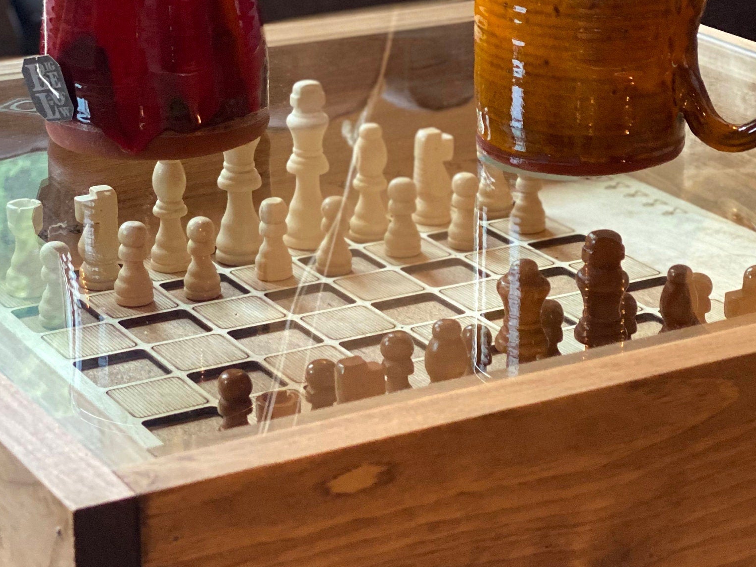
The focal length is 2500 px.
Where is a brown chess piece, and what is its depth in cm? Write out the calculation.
Location: (601, 291)
Endpoints: (601, 344), (604, 228)
Apparent span = sqrt((604 - 601)**2 + (344 - 228)**2) = 116 px
Physical span ~ 4.2 cm
Distance from the camera = focal length * physical span / apparent span = 2500 * 4.2 / 116 = 90.5 cm
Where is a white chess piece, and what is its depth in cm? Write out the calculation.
Location: (307, 164)
Endpoints: (304, 249), (308, 81)
Apparent span = sqrt((308 - 304)**2 + (249 - 81)**2) = 168 px
Physical span ~ 6.9 cm
Distance from the camera = focal length * physical span / apparent span = 2500 * 6.9 / 168 = 102.7 cm
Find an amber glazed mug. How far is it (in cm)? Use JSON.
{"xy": [606, 40], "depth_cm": 95.4}
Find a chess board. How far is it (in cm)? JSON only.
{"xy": [379, 303], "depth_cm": 90.1}
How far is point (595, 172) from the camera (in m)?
0.980
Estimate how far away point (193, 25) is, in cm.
98.9
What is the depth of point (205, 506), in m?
0.744
